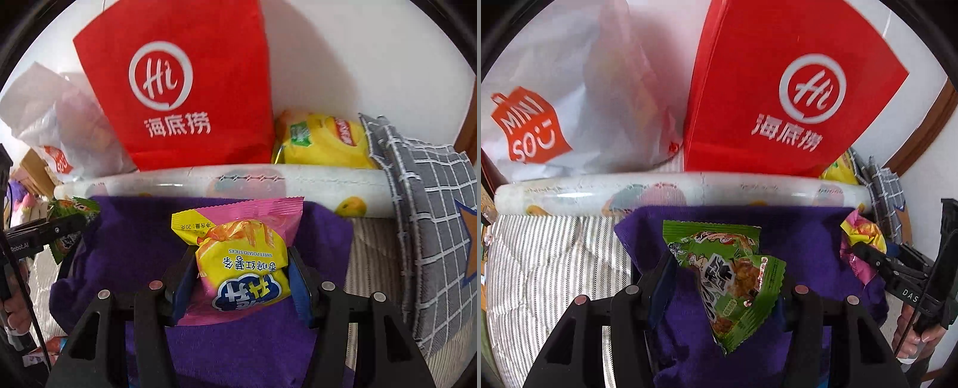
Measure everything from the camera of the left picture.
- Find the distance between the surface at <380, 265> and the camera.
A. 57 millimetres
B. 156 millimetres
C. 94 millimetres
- B
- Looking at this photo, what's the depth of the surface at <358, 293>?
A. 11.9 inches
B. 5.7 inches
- B
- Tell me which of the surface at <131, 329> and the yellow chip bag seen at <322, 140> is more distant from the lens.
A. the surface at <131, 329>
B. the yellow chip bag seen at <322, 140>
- B
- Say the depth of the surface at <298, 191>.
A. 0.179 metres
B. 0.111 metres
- A
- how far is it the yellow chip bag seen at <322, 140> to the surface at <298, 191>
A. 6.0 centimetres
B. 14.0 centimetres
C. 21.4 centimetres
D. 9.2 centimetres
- D
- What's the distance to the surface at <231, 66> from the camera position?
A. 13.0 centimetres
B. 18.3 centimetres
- A
